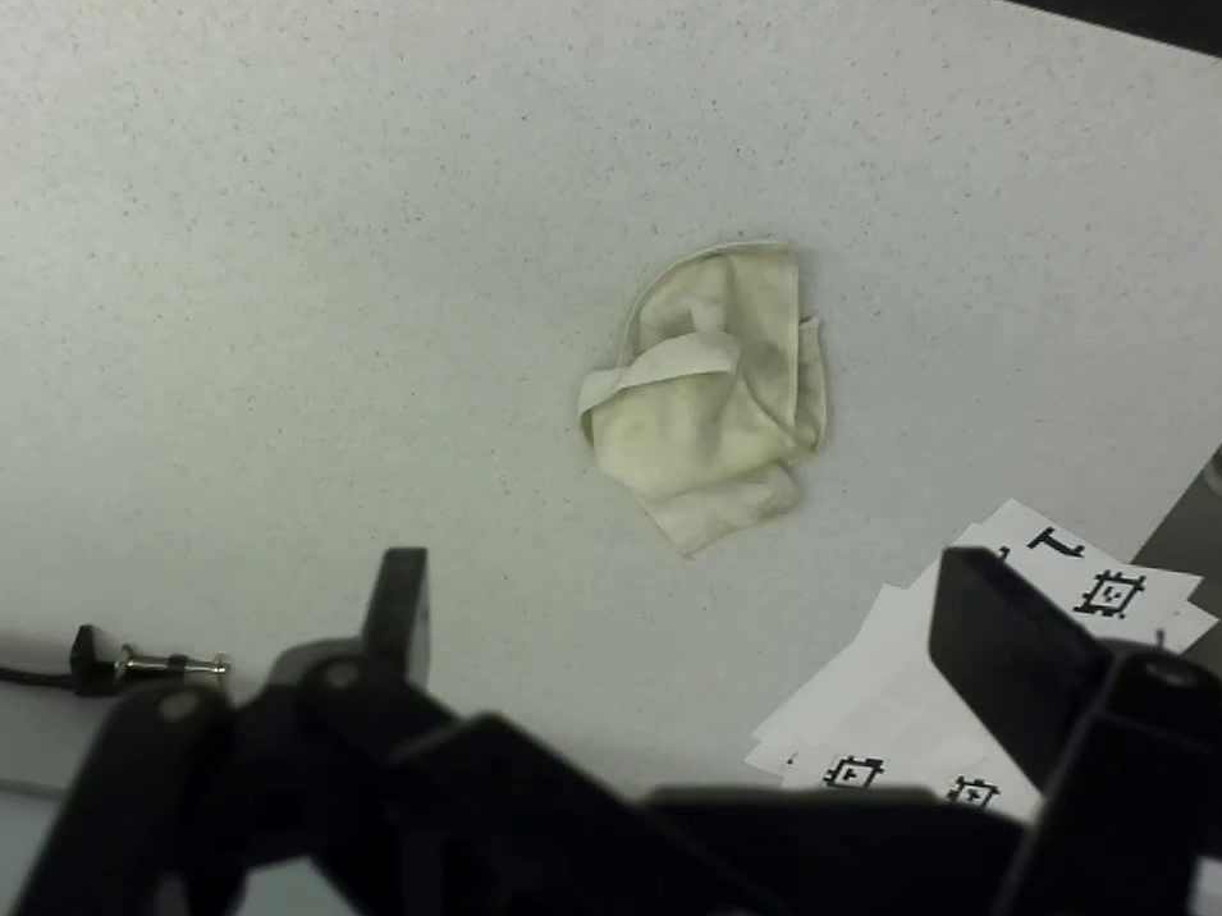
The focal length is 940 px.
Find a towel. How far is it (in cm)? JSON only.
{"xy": [704, 410], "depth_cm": 53.9}
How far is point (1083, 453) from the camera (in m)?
0.61
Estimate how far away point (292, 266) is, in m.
0.57
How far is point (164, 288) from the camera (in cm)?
58.2
